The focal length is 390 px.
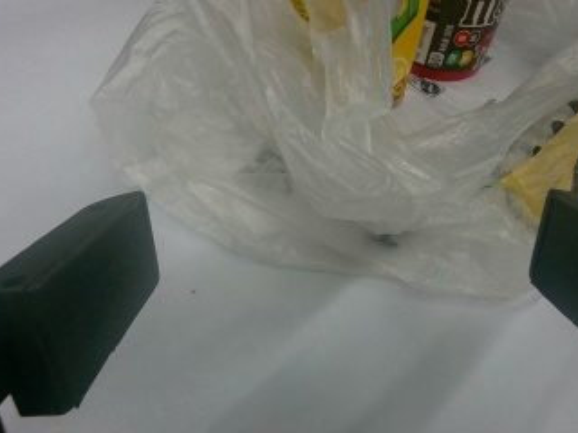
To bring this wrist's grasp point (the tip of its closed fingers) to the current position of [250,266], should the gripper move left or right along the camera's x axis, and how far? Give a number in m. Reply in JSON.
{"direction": "left", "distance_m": 0.028}

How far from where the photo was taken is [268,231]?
0.17m

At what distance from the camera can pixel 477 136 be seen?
137 mm

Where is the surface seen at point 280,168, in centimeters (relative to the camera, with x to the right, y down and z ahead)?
(-0.4, -2.3, 19.3)

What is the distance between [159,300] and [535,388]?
0.450 ft

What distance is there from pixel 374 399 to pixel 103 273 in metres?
0.10

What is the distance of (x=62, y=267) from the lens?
63 millimetres

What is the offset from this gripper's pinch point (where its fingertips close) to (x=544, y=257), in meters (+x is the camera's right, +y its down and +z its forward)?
(0.039, 0.013, -0.032)

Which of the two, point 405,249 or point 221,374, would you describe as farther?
point 405,249

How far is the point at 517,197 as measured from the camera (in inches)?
6.65

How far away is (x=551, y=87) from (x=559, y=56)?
28 millimetres

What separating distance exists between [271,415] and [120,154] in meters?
0.13

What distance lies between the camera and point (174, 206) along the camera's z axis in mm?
177

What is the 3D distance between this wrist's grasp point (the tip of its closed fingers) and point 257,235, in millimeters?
66

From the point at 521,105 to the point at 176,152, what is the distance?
0.15 meters

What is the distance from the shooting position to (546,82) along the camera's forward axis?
0.557 ft

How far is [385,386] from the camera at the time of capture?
0.13m

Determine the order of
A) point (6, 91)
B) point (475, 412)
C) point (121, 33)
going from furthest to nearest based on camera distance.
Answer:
point (121, 33), point (6, 91), point (475, 412)

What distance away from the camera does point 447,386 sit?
5.04 inches

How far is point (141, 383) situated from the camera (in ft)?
0.43

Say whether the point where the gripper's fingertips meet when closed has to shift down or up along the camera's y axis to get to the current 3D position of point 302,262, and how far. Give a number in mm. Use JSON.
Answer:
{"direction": "down", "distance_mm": 23}

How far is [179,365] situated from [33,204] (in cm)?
10.5

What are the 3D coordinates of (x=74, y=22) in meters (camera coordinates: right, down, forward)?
(-0.160, -0.146, 0.305)

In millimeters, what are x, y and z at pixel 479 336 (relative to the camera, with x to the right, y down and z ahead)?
(71, 45, 140)

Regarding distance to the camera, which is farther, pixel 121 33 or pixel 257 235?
pixel 121 33

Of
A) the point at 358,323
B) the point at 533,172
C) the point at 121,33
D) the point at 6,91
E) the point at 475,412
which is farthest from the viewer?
the point at 121,33

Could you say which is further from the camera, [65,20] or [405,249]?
[65,20]
